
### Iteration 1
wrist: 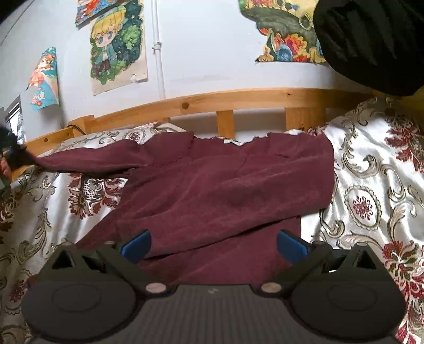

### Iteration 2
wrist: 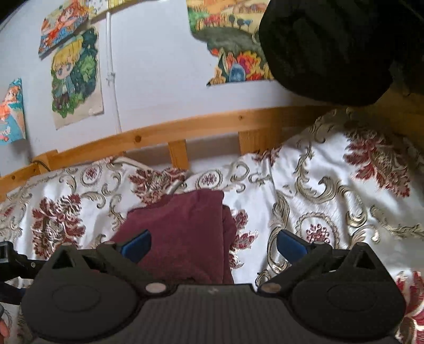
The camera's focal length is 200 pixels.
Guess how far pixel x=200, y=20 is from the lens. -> Around 449 millimeters.
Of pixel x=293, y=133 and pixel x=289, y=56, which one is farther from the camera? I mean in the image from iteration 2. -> My answer is pixel x=293, y=133.
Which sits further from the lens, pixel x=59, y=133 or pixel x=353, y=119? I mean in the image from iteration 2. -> Pixel x=59, y=133, it's more distant.
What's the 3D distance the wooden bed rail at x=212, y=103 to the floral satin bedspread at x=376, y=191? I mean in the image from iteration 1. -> approx 450 millimeters
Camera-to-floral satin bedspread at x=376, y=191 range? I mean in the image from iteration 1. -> The depth is 241 millimeters.
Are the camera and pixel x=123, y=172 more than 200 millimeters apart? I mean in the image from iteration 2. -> yep
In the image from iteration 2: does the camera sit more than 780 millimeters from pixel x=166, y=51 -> nope
